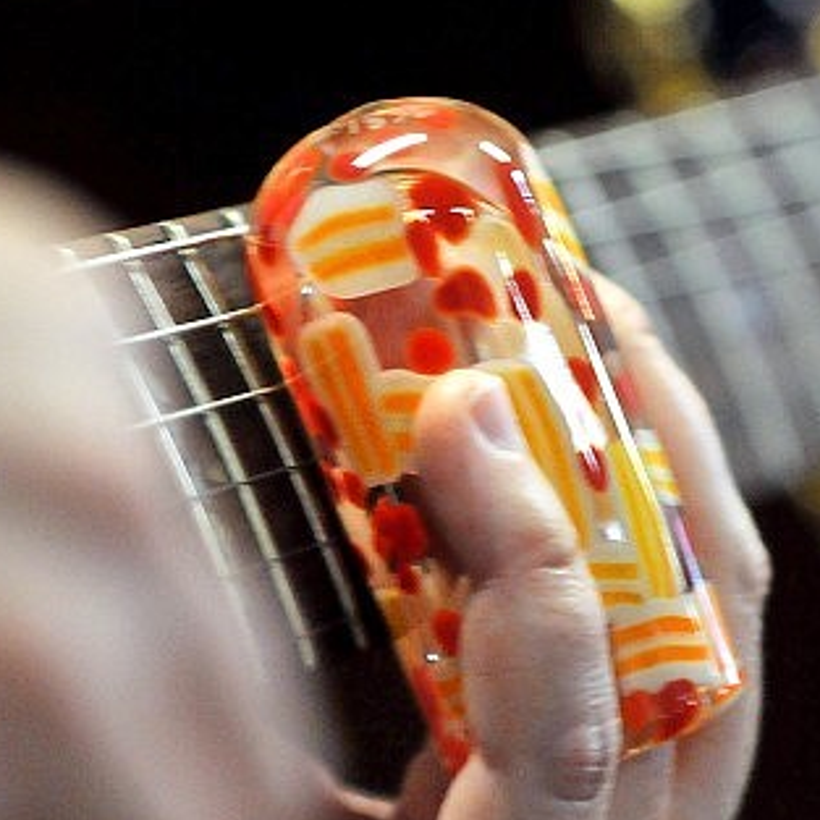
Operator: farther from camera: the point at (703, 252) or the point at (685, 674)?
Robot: the point at (703, 252)
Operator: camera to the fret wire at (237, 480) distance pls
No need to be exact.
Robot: 14 inches
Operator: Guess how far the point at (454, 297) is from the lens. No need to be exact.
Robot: 13 inches
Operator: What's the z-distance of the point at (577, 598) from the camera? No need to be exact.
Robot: 13 inches
